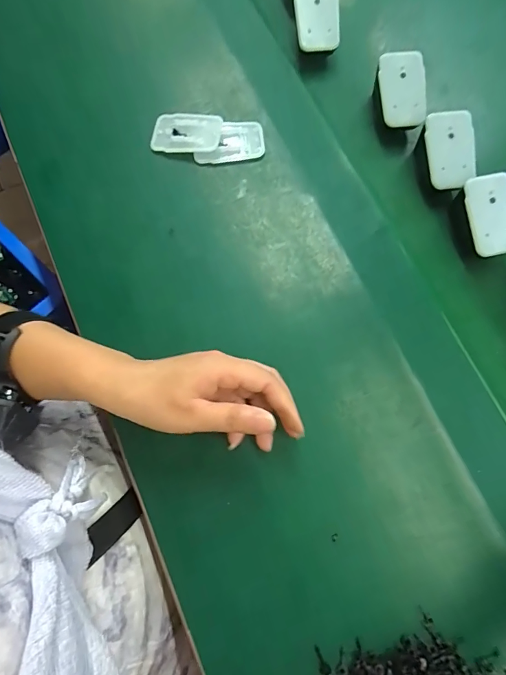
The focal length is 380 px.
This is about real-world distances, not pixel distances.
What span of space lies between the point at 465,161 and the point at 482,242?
80 millimetres

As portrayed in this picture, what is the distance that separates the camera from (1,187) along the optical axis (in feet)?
3.732

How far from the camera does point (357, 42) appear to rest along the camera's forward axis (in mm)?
396

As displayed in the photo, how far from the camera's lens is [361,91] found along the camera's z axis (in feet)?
1.342

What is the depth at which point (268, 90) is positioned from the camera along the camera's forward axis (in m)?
0.406

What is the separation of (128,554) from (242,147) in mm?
380

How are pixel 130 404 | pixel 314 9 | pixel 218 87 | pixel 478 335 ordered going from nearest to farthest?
pixel 130 404
pixel 478 335
pixel 314 9
pixel 218 87

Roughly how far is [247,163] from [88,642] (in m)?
0.400

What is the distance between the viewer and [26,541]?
21.5 centimetres

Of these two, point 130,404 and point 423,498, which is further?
point 423,498

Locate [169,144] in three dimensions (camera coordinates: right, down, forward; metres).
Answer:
(-0.082, -0.189, 0.376)

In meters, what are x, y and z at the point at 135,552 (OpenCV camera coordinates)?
(-0.097, 0.177, 0.316)

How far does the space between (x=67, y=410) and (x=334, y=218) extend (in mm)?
331

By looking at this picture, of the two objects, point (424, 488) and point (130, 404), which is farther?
point (424, 488)

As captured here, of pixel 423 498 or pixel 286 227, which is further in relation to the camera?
pixel 286 227

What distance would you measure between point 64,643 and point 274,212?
1.131 feet

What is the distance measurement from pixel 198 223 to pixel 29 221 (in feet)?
3.557

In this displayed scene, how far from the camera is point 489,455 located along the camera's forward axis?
1.064 feet

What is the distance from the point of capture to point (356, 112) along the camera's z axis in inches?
16.22

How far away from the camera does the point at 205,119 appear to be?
1.238ft

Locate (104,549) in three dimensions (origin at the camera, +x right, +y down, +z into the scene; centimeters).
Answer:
(-11.6, 16.6, 30.0)

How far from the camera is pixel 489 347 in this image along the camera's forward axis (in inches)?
13.17

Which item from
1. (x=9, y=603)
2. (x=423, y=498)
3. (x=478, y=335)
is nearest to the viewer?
(x=9, y=603)
